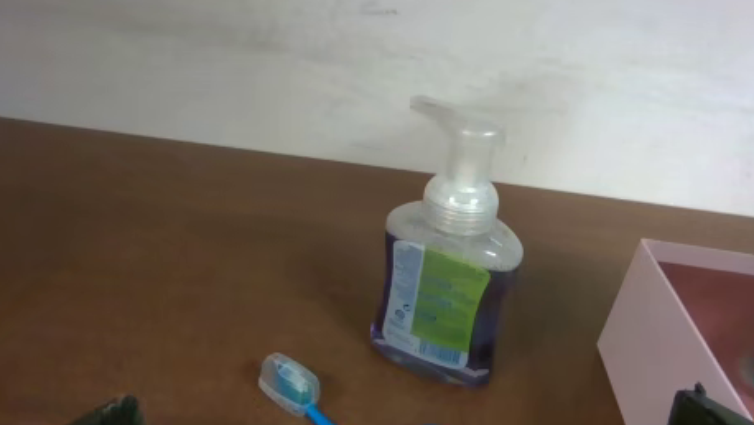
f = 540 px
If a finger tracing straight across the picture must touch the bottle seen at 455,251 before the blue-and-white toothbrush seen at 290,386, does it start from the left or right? Right.
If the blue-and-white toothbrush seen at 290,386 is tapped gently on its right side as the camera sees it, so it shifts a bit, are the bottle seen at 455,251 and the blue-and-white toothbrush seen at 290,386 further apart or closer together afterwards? Further apart.
